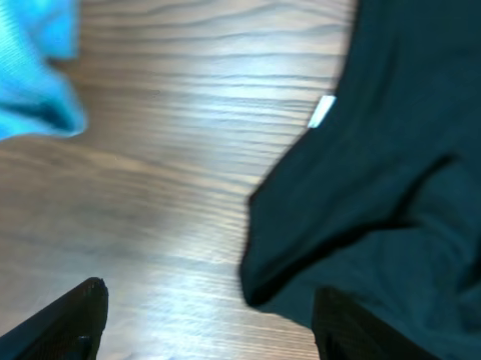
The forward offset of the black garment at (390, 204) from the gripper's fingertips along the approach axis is 15.5 cm.
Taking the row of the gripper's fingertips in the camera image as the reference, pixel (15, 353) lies below it.
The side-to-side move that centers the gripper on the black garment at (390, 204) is 14.3 cm right.
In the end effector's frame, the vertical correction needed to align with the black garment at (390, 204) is 5.9 cm down.
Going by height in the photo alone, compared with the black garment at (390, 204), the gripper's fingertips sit lower.
